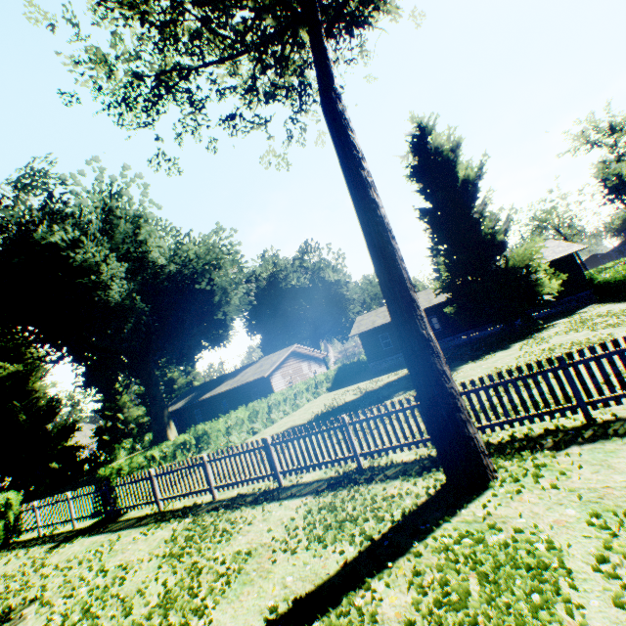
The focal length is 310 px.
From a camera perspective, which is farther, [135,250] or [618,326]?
[135,250]

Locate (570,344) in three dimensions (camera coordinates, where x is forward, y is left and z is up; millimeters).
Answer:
(13633, -11226, -1385)

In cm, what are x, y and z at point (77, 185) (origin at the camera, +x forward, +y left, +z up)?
(2605, 1958, 1062)

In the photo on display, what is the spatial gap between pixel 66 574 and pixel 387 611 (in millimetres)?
8968

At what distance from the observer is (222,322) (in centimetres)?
3033

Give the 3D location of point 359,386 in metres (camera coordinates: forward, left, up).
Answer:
(25.66, -3.81, -6.05)

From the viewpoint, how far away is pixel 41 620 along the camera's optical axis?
6105mm

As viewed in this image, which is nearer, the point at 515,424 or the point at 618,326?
the point at 515,424

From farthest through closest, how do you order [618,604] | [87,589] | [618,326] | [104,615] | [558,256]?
1. [558,256]
2. [618,326]
3. [87,589]
4. [104,615]
5. [618,604]

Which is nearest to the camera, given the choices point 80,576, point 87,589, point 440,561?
point 440,561

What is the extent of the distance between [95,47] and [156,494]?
1798cm

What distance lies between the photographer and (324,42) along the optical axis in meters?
6.77

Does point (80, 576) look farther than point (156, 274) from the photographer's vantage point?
No

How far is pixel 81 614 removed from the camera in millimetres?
5797

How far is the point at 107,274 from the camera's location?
22453 mm

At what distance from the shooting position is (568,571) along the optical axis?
321 cm

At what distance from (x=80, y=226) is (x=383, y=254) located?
2672cm

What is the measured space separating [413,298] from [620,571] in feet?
13.6

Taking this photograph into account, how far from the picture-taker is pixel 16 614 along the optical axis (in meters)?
6.75

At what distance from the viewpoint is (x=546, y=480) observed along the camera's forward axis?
4.85 m

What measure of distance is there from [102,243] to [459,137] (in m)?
28.6

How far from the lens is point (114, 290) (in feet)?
73.9

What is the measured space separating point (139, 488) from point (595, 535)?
12.8 metres
